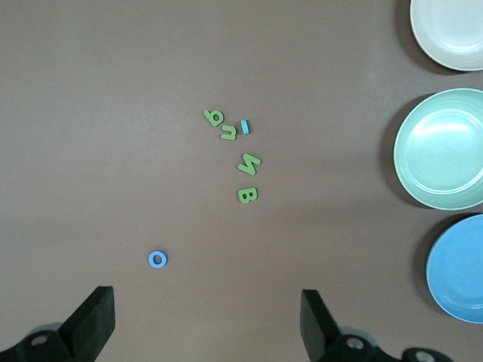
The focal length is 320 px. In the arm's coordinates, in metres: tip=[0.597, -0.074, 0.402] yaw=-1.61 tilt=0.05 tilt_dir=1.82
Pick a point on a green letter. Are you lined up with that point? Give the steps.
Green letter: pixel (250, 160)
Spot straight below the gripper: (234, 195)
Error right in the image ≈ 0.030 m
Error up in the image ≈ 0.063 m
Image right, in the arm's axes = (cos(yaw), sin(yaw)) = (cos(-1.61), sin(-1.61)) = (-0.039, -0.999)
Image up, in the arm's axes = (-sin(yaw), cos(yaw)) = (0.999, -0.039)
Move = error right * image right + error up * image up = 0.030 * (-0.039, -0.999) + 0.063 * (0.999, -0.039) = (0.062, -0.032) m
New position = tip + move = (0.597, -0.074) + (0.062, -0.032) = (0.659, -0.106) m
Length of the move = sqrt(0.062^2 + (-0.032)^2) = 0.070 m
Lined up (within 0.02 m)? 0.070 >= 0.02, so no
